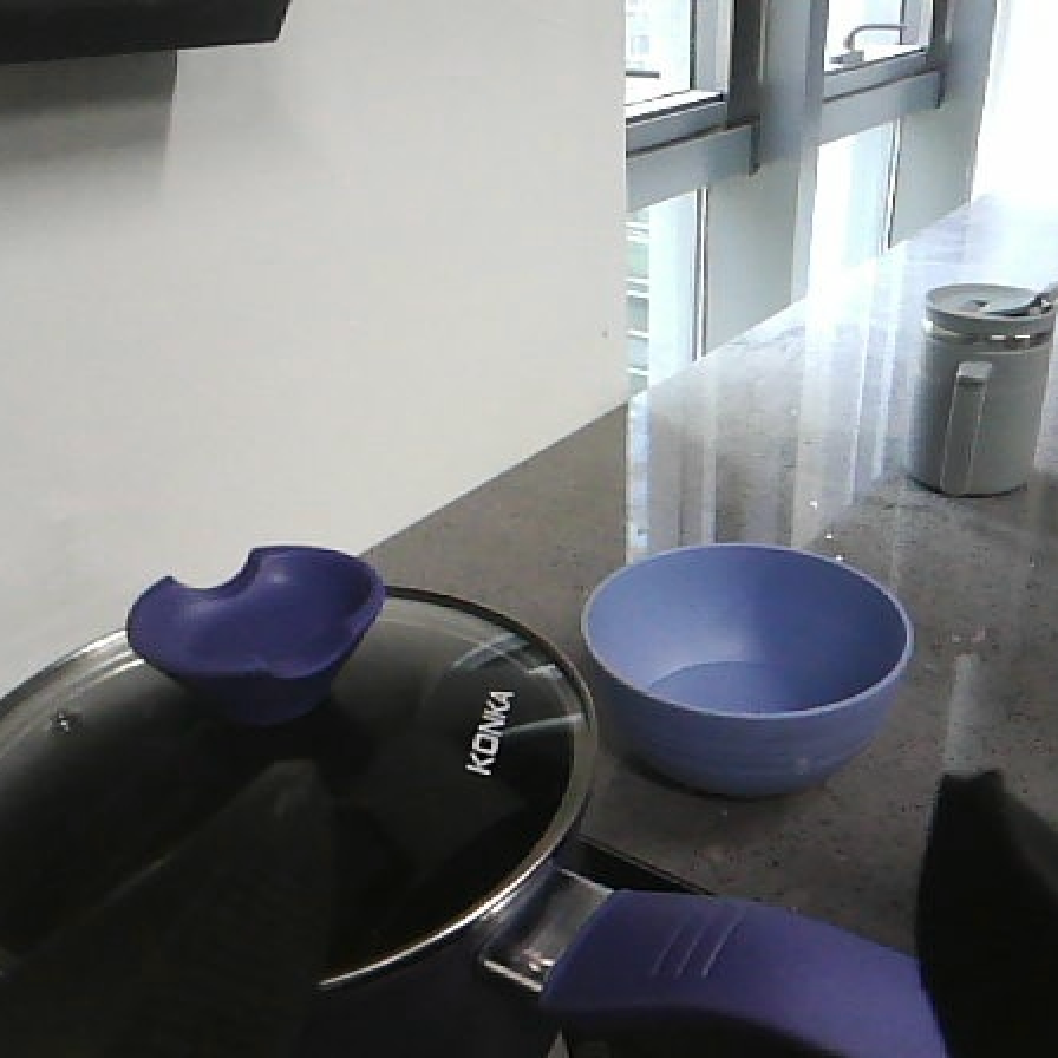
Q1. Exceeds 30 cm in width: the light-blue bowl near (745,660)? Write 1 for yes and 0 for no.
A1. 0

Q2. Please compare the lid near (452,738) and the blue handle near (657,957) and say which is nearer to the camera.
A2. blue handle

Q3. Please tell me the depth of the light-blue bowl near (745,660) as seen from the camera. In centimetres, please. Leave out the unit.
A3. 59.0

